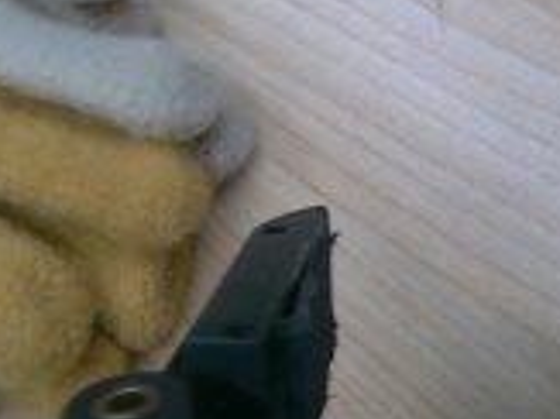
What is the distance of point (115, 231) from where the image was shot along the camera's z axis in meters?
0.131

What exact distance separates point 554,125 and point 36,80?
0.094 meters

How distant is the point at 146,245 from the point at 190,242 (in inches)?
0.61

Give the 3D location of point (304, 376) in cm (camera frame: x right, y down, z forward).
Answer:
(0.3, 1.7, 7.8)

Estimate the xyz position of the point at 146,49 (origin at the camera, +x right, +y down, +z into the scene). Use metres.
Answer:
(-0.023, -0.028, 0.138)

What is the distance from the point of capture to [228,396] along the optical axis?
2.84 inches

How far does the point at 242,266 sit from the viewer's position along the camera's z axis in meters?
0.087

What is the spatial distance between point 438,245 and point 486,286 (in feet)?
0.039

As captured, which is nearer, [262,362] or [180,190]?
[262,362]

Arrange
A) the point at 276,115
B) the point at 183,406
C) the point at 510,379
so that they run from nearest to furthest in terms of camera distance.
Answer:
the point at 183,406 → the point at 510,379 → the point at 276,115

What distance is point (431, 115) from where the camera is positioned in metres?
0.147

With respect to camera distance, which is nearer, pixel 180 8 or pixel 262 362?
pixel 262 362

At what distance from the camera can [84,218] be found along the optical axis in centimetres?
13.1

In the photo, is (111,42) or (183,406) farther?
(111,42)

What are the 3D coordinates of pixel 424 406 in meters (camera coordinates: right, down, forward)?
(0.025, 0.035, 0.129)

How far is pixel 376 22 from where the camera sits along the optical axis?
0.516 feet

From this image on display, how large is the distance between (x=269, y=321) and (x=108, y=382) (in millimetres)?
15

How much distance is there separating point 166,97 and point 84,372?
1.93 inches

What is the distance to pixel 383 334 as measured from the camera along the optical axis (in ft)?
0.441

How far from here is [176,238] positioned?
0.439 feet

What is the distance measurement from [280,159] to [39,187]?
44 millimetres

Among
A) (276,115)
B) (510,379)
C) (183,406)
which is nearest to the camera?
(183,406)

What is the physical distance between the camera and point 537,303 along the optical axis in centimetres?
13.0
